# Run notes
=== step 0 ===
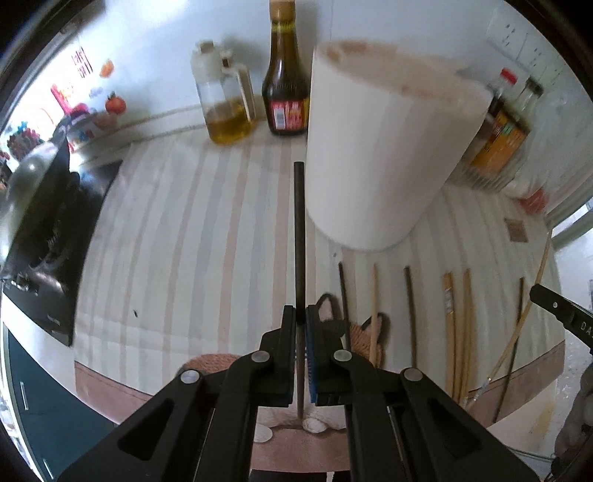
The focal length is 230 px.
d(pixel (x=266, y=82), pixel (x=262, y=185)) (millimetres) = 165
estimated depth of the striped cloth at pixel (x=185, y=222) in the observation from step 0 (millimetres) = 303
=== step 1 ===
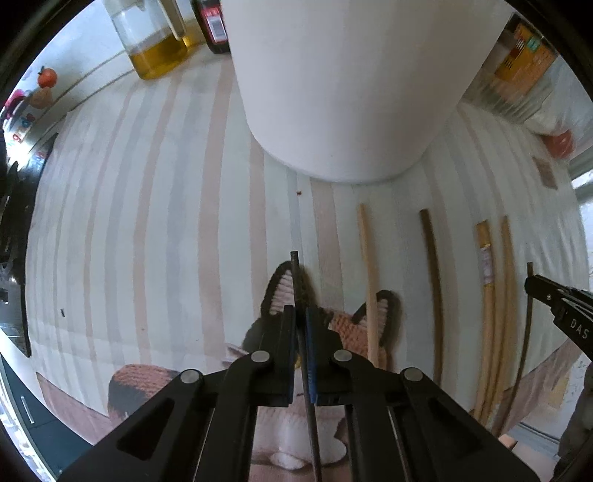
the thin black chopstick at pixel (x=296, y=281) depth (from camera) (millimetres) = 143
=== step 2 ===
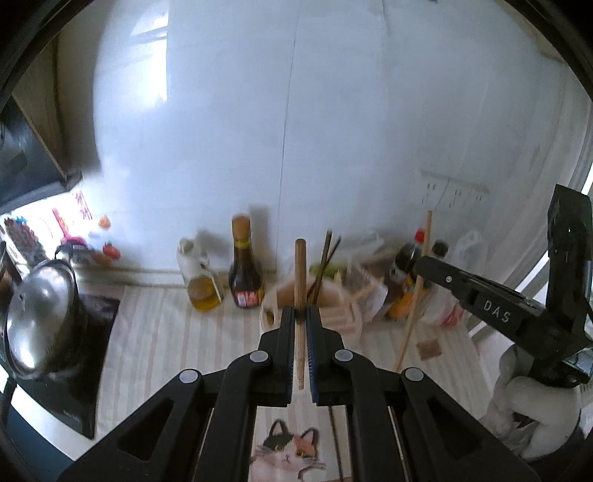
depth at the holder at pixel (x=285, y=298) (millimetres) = 334
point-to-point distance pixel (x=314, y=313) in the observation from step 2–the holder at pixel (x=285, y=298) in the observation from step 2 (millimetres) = 230
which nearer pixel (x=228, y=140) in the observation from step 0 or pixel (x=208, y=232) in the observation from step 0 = pixel (x=208, y=232) in the observation from step 0
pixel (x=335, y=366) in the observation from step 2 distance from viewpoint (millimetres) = 75
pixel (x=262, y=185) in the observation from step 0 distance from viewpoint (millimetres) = 320
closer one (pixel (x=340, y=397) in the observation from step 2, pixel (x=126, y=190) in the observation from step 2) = pixel (x=340, y=397) in the observation from step 2
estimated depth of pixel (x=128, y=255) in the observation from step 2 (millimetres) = 455
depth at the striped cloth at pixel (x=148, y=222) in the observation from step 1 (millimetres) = 152
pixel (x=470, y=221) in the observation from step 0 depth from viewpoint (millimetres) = 296
